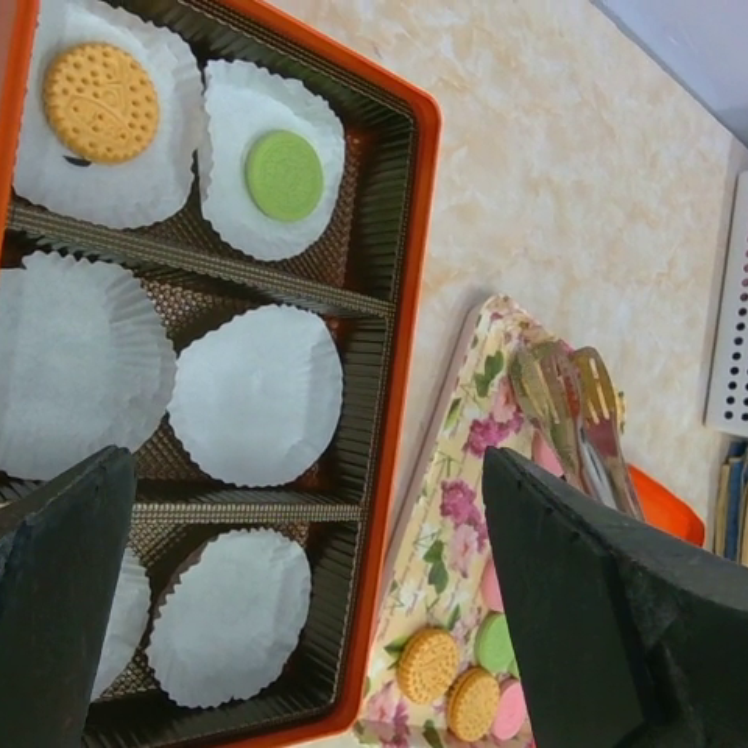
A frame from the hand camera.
Please check if the orange cookie at pixel [98, 94]'s width goes beyond 4 in. Answer yes or no.
no
Which would the camera see as farther away: the orange cookie at pixel [98, 94] or the green cookie at pixel [282, 164]?
the green cookie
